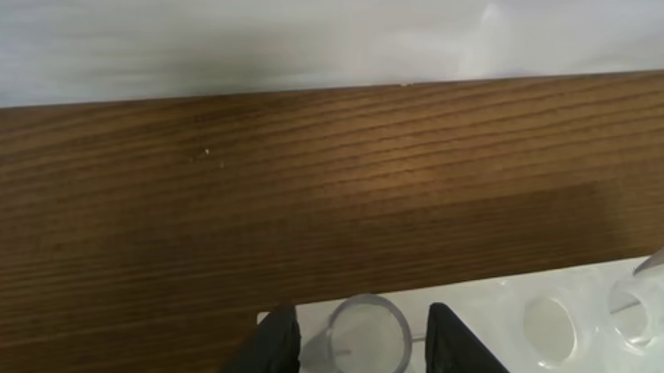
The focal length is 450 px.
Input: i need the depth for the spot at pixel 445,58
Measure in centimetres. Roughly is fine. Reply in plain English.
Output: Seen from the camera, the spot at pixel 445,58 lies at a depth of 26 cm.
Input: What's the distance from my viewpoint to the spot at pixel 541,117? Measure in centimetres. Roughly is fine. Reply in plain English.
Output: Measured from the camera, the spot at pixel 541,117 is 26 cm away.
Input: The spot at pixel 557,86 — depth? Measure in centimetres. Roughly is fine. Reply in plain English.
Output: Along the camera's viewing axis, the spot at pixel 557,86 is 28 cm out.
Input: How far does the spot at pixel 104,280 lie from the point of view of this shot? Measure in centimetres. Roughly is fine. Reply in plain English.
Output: The spot at pixel 104,280 is at a depth of 21 cm.
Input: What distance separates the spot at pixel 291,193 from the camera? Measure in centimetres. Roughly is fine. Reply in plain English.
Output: In this image, the depth of the spot at pixel 291,193 is roughly 24 cm.
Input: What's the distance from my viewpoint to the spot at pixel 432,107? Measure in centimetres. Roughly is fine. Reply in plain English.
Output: Looking through the camera, the spot at pixel 432,107 is about 26 cm away.
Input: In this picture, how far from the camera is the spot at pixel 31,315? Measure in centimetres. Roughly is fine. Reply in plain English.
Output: The camera's distance to the spot at pixel 31,315 comes out to 21 cm.
